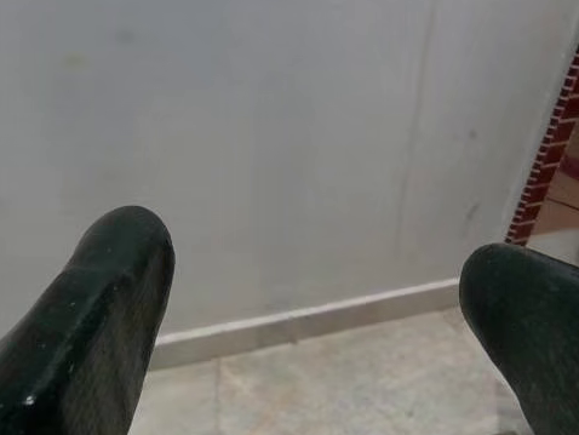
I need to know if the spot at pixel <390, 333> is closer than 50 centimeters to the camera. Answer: Nope
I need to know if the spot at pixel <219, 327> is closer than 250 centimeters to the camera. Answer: Yep
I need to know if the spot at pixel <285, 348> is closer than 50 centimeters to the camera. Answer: Nope
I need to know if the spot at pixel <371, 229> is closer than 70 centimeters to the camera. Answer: Nope
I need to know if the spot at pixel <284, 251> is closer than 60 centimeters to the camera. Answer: Nope
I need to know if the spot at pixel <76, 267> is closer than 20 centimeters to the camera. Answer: Yep
